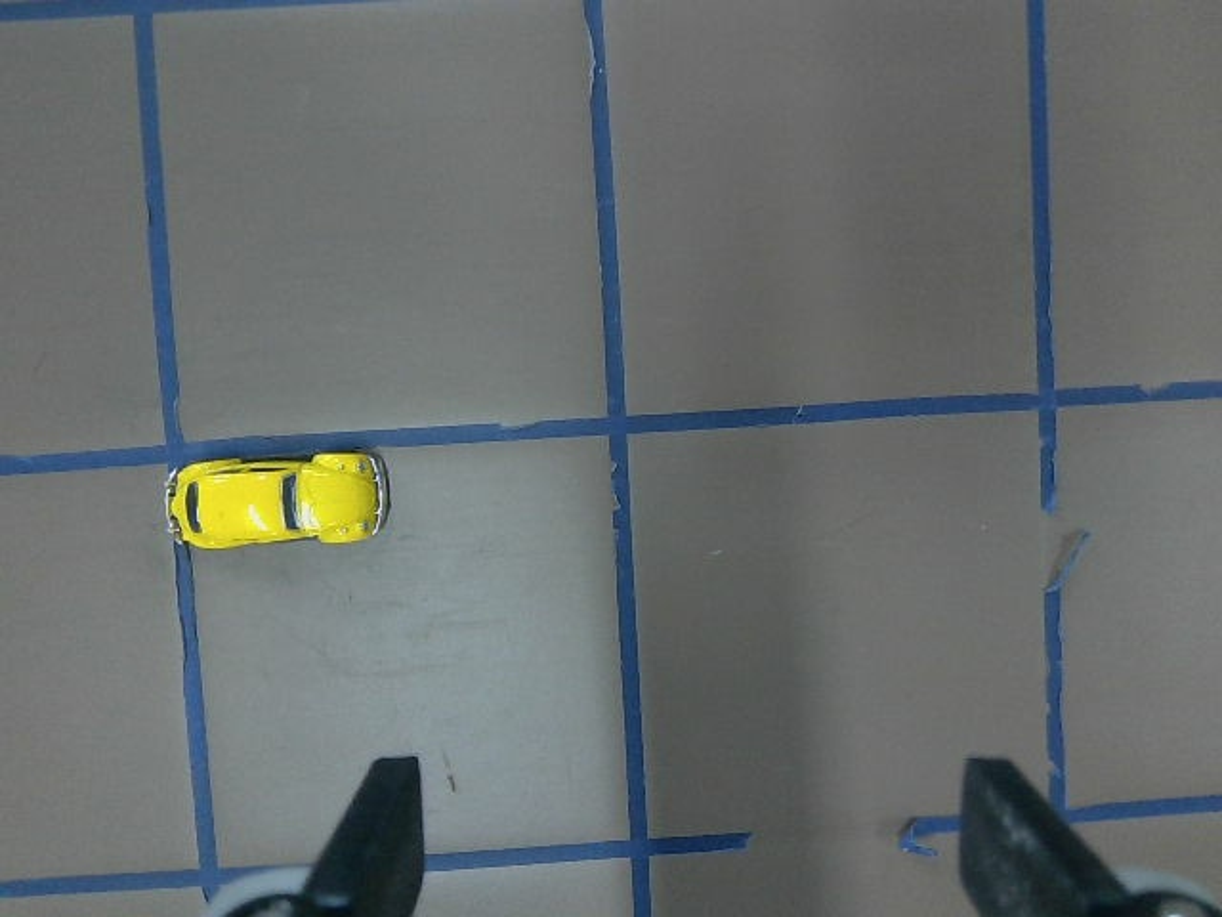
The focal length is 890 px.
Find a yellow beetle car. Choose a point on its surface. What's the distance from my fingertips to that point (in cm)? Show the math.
Where the fingertips would meet: at (684, 779), depth ≈ 16.0 cm
Yellow beetle car: at (329, 497), depth ≈ 45.9 cm
Ahead = object depth - fingertip depth = 45.9 - 16.0 = 29.9 cm
Right of the fingertips ≈ -16.1 cm
Down from the fingertips ≈ -3.9 cm
Total distance = √(ahead² + right² + down²) = √(29.9² + (-16.1)² + (-3.9)²) = 34.2 cm
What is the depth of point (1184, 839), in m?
0.513
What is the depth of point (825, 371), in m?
0.494
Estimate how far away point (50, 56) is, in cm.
47.3
